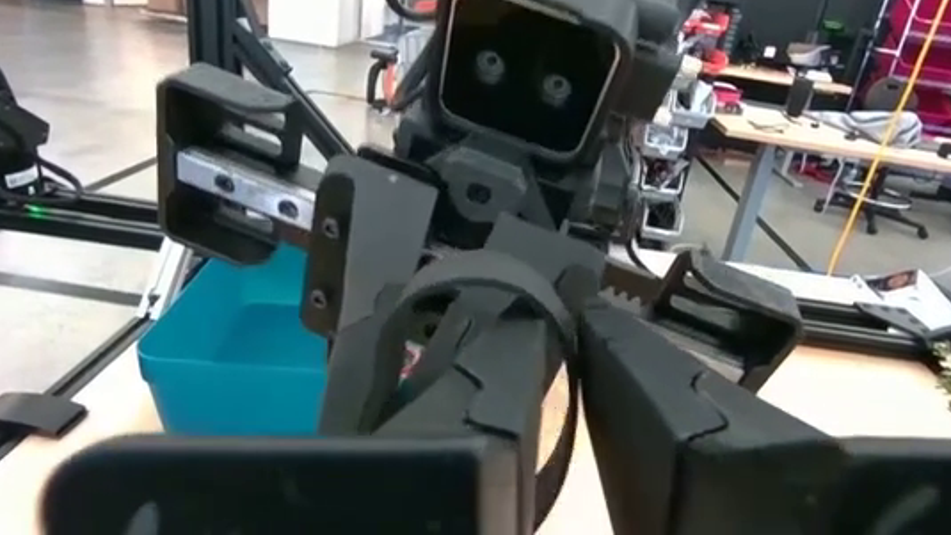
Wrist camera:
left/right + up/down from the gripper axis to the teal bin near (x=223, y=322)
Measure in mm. 231 mm to the left and 180 mm down
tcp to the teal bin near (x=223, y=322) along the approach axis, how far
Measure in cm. ~29.8 cm
